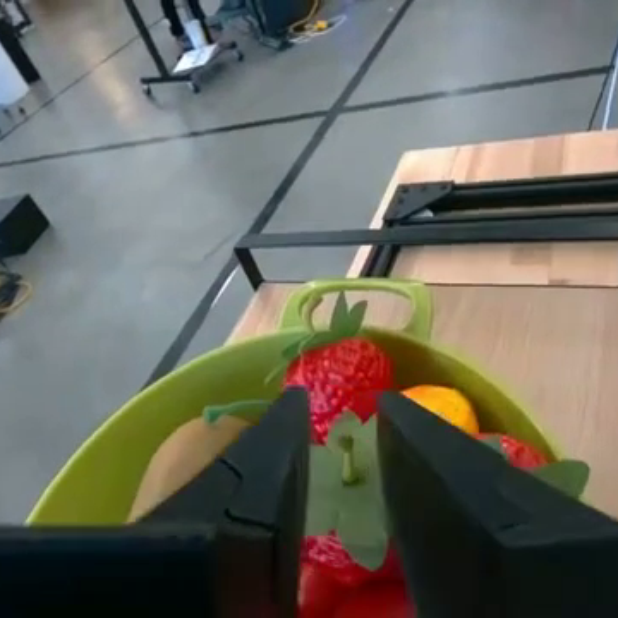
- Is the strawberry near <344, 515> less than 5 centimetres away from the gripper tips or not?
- Yes
